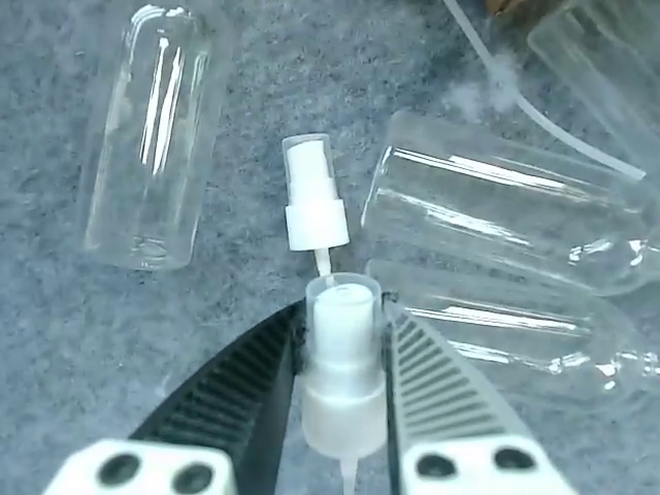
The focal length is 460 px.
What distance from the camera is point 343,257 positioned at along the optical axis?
0.185 meters

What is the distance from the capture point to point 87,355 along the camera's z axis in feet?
0.651

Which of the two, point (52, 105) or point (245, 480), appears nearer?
point (245, 480)

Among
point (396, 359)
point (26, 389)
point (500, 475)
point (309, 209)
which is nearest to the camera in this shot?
point (500, 475)

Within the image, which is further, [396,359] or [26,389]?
[26,389]

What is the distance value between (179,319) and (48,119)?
9.5cm

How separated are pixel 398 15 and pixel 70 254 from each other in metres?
0.160

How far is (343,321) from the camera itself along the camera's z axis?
4.59 inches

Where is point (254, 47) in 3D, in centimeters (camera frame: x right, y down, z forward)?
(-2.8, -7.4, 17.6)

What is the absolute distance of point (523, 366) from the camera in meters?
0.183

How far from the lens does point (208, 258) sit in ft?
0.618

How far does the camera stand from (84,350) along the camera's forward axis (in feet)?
0.650

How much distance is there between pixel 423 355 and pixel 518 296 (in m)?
0.090

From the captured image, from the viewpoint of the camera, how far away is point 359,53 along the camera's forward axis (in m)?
0.173

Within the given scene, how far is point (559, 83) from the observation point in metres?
0.171

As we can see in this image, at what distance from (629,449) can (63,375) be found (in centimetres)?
23.4

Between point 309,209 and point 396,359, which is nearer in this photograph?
point 396,359

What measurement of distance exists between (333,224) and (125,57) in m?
0.104

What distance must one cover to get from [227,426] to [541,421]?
0.147 meters

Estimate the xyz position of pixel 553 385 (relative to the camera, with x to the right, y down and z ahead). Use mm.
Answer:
(87, 55, 182)

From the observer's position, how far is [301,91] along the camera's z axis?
0.177m

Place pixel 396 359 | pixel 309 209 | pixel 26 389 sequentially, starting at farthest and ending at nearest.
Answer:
pixel 26 389, pixel 309 209, pixel 396 359

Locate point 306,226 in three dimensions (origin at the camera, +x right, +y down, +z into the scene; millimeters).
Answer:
(-8, -7, 163)
